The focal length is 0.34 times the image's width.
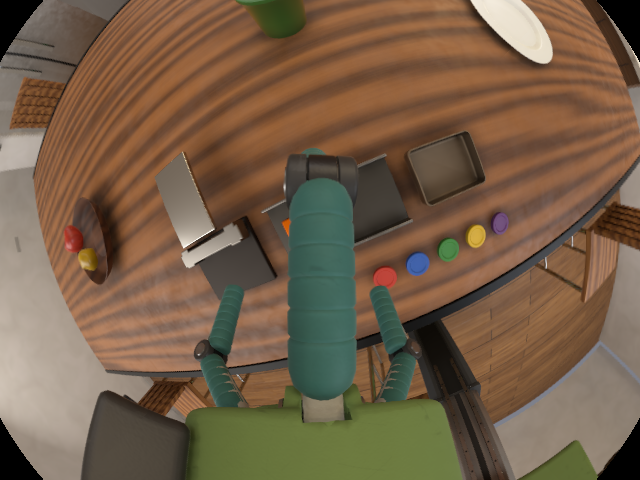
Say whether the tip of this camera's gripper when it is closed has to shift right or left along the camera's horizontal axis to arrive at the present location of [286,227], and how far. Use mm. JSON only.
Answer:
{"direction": "left", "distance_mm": 40}

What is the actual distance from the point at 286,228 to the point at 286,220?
1.1 cm

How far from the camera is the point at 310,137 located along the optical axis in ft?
1.04

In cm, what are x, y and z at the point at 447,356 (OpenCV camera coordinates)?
(42.2, 38.5, 57.4)

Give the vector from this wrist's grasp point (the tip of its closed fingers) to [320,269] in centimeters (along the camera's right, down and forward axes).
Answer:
(0.7, -0.6, -9.2)

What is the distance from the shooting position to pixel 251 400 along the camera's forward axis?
176.4cm

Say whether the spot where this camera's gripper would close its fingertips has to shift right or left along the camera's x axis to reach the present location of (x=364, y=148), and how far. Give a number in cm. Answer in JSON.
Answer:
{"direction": "right", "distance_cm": 7.5}

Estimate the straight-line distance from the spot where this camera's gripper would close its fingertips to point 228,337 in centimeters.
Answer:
6.6

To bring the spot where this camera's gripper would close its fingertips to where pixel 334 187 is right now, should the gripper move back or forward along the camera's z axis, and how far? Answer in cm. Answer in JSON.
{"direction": "back", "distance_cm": 8.7}

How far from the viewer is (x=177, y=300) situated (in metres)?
0.43

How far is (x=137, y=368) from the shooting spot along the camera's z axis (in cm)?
57.7

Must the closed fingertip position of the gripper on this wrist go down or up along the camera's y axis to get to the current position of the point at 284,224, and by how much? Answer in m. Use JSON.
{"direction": "up", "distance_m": 0.033}

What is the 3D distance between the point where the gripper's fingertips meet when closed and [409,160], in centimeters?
24.0

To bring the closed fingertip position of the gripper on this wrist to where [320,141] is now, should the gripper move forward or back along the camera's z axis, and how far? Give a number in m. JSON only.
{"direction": "forward", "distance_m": 0.187}

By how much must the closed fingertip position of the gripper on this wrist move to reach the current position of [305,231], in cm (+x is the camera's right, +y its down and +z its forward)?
(0.4, -1.3, -8.9)

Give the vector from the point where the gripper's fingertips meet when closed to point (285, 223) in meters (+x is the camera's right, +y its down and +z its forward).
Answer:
(-0.041, -0.034, 0.173)

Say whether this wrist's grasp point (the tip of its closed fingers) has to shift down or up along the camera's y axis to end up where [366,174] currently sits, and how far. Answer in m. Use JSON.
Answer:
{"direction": "up", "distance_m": 0.107}

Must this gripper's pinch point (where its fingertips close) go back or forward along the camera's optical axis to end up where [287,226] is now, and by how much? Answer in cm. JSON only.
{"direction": "forward", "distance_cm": 17.4}
